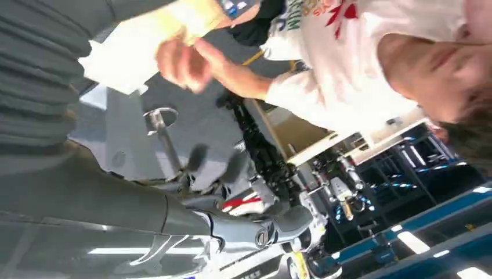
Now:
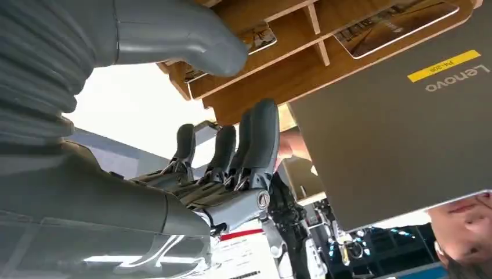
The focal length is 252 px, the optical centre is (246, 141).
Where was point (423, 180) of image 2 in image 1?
out of view
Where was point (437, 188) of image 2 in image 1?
out of view
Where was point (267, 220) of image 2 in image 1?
[256, 179]
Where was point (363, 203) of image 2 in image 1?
out of view
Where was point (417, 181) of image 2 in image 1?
out of view
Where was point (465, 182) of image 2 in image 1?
out of view
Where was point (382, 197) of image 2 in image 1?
out of view
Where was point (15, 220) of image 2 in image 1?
on the gripper
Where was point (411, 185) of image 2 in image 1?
out of view
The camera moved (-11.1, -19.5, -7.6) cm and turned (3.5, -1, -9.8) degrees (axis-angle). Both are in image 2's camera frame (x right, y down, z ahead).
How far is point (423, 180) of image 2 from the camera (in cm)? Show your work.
Match in image 1: out of view, so can't triangulate
Estimated depth ≈ 23.9 cm
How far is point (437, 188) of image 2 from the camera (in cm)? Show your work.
Match in image 1: out of view, so can't triangulate
Estimated depth ≈ 23.2 cm
